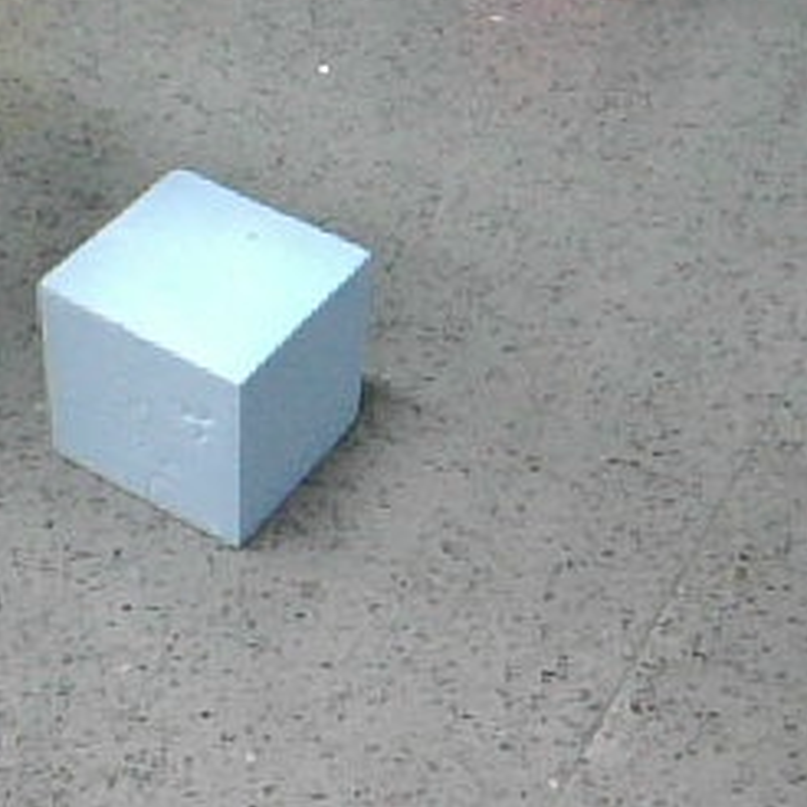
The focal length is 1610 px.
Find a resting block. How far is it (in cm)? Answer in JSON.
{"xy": [201, 323], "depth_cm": 38.2}
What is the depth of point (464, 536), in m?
0.42
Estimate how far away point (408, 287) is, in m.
0.49
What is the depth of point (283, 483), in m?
0.42
